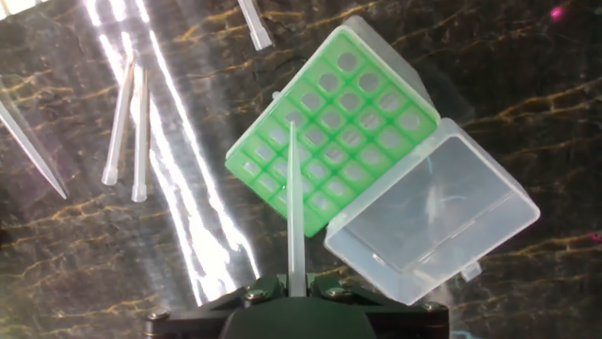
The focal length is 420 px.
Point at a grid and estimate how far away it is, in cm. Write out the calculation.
Position in the image: (360, 119)
Opposite edges: (269, 203), (390, 74)
Size in the image = √((390 - 269)² + (203 - 74)²) = 177 px
Actual size ≈ 12.1 cm
Depth = focal length · actual size / size in the image = 420 · 12.1 / 177 = 28.7 cm
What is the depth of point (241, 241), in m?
0.487
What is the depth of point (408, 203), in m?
0.429
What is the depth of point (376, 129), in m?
0.266
